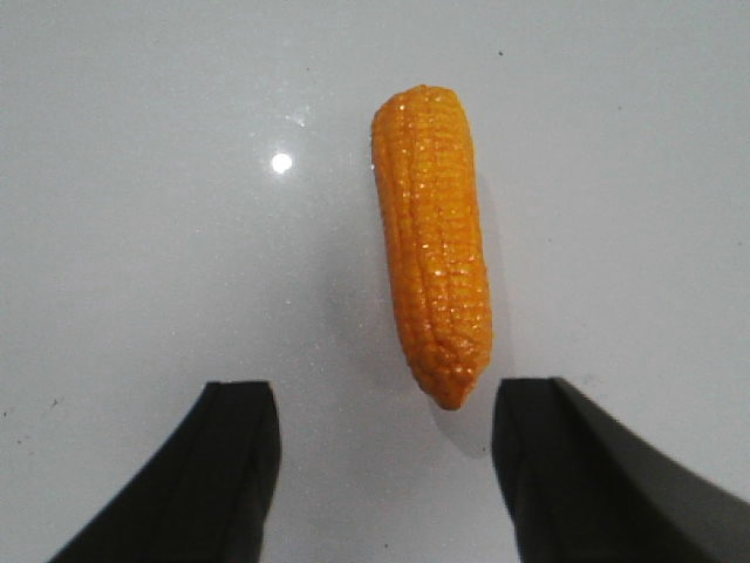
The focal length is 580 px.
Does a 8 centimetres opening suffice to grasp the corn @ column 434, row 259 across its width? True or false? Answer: true
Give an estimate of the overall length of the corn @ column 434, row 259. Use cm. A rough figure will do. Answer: approx. 13 centimetres
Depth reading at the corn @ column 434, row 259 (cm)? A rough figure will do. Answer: approx. 22 centimetres
